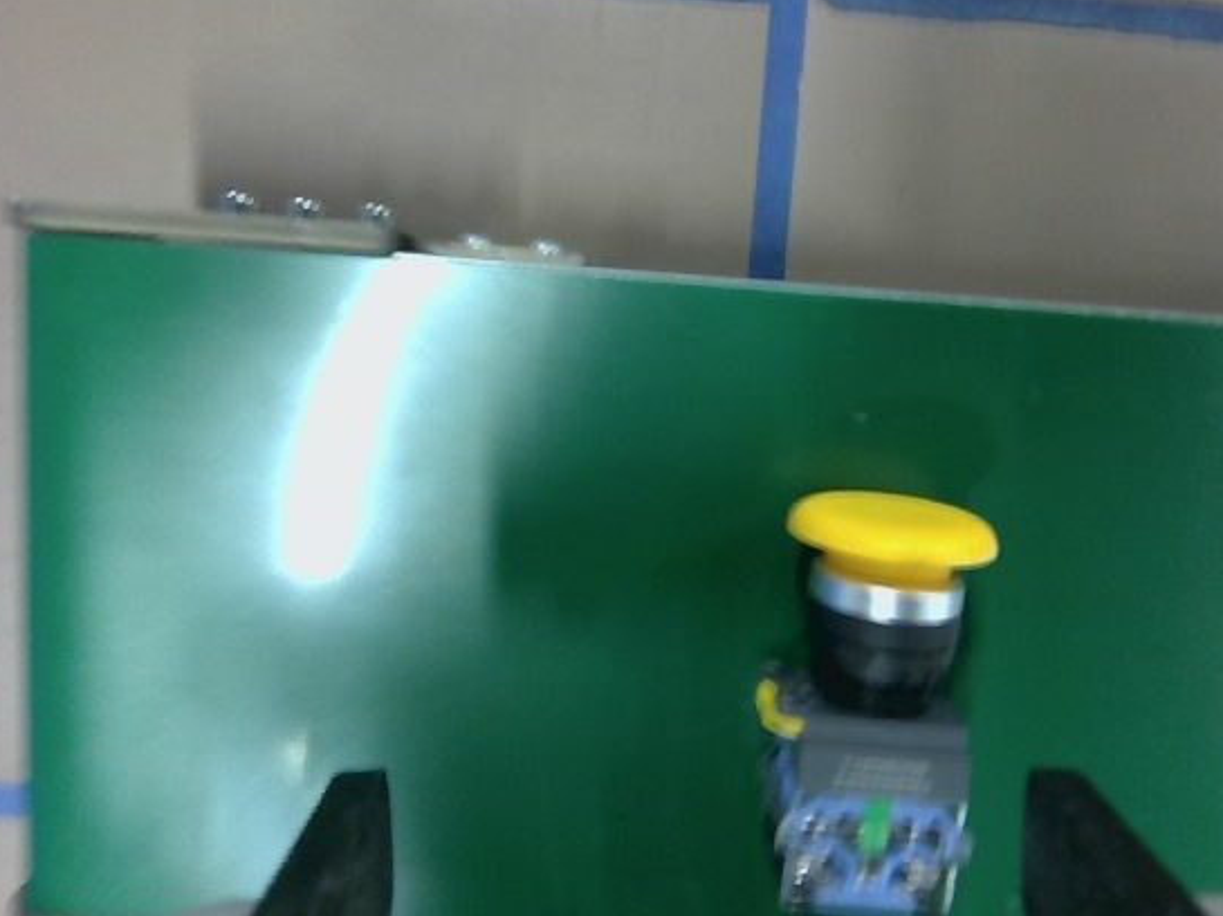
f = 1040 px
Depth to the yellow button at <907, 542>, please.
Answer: 21.6 centimeters
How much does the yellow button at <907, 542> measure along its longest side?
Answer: 4.5 centimeters
